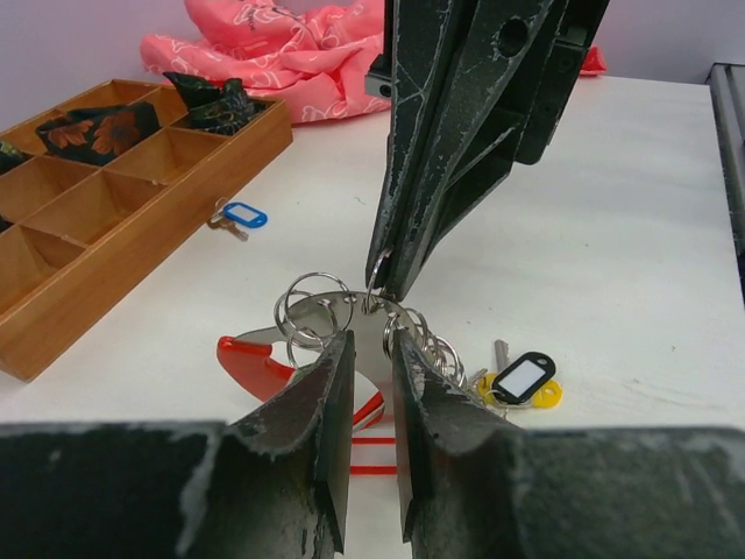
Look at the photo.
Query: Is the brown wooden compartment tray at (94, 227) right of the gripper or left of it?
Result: left
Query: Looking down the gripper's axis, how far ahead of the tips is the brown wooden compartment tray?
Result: 21.5 centimeters
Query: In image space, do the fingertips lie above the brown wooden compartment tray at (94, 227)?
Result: no
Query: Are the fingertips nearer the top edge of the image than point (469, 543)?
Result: yes
